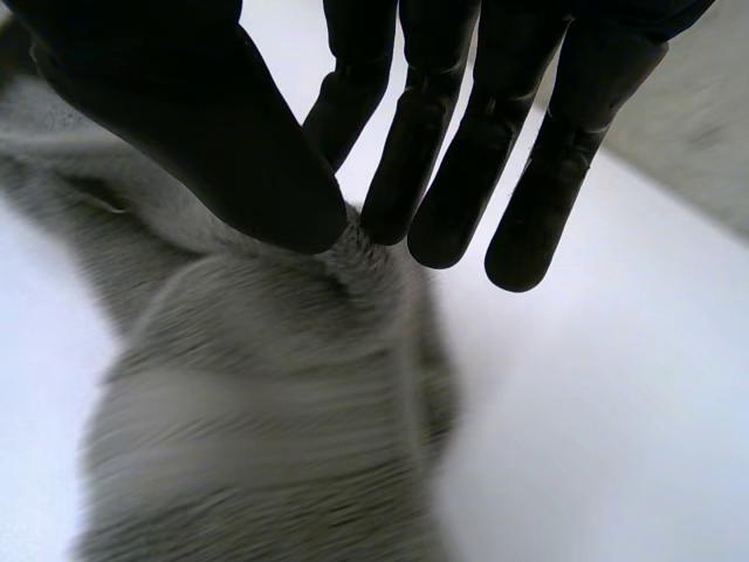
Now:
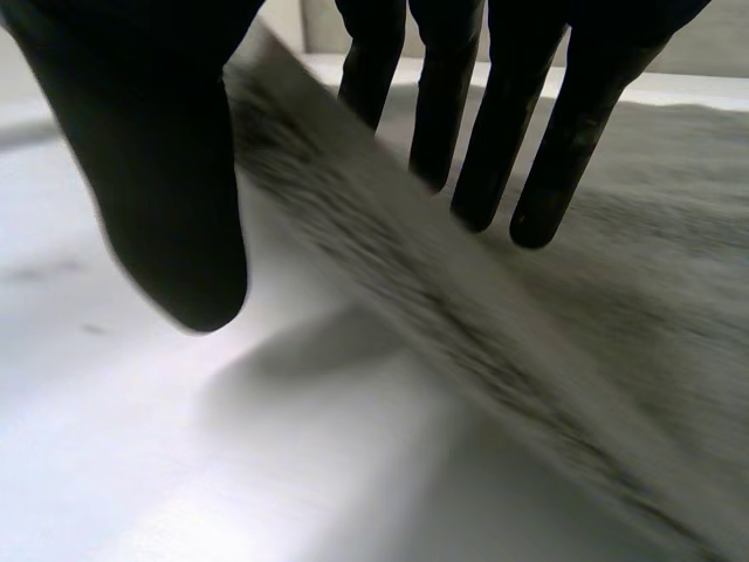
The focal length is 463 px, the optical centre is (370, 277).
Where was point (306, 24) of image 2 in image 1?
out of view
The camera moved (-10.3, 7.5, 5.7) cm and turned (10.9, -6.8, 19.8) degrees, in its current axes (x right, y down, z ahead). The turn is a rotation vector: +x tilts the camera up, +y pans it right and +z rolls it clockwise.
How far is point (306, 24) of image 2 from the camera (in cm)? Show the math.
Match in image 1: out of view, so can't triangulate
Depth by eye ≈ 87.6 cm
